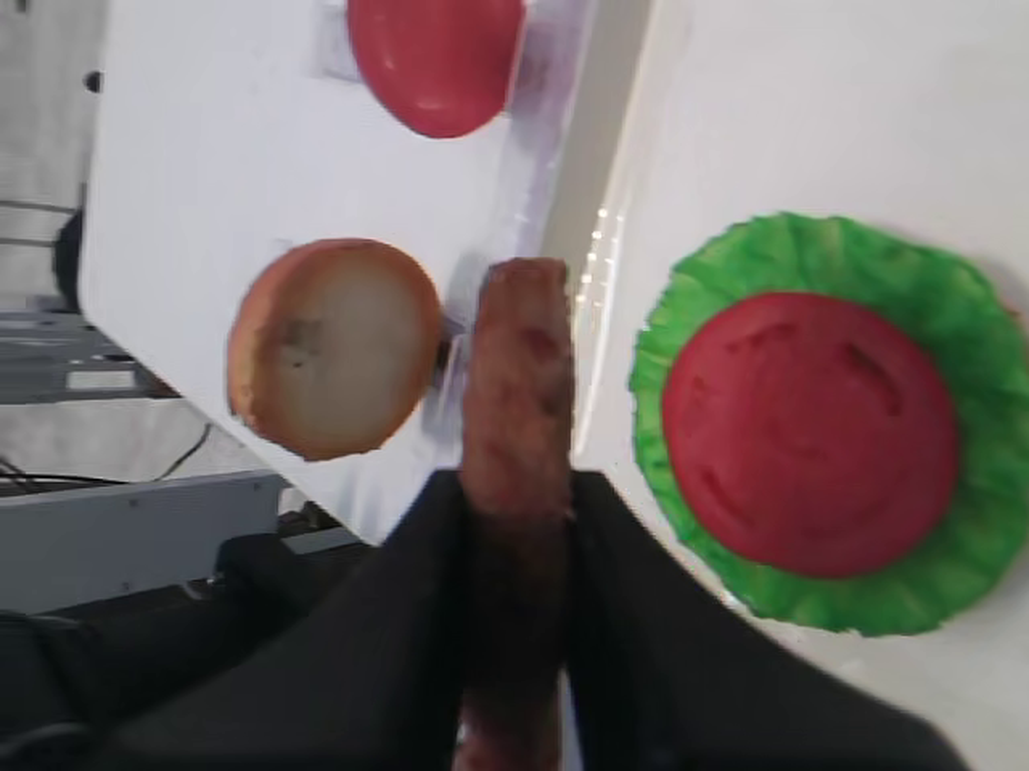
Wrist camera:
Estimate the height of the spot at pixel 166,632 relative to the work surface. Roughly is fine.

About 6 centimeters

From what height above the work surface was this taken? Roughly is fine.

About 25 centimeters

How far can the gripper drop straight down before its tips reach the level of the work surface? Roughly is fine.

About 16 centimeters

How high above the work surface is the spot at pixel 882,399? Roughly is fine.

About 3 centimeters

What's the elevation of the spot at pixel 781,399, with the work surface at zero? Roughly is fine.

About 3 centimeters

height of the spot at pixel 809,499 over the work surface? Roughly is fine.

About 4 centimeters

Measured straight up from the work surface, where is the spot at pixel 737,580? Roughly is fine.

About 3 centimeters

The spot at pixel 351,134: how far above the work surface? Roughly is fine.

About 0 centimeters

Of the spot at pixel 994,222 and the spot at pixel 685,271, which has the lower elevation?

The spot at pixel 994,222

